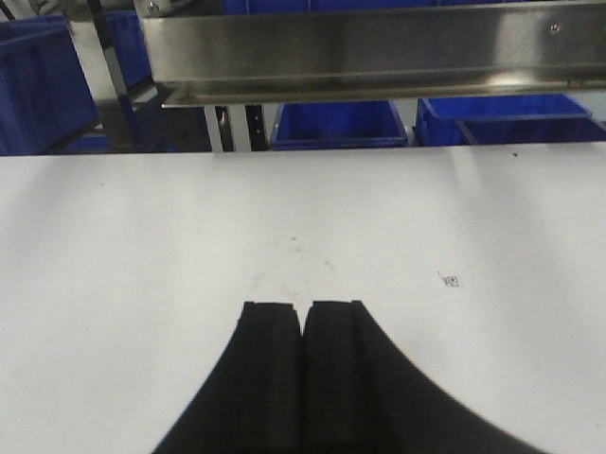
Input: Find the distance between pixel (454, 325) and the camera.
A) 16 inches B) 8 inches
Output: A
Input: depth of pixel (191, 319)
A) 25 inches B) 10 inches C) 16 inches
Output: C
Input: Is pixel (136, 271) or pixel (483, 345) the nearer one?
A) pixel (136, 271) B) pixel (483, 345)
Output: B
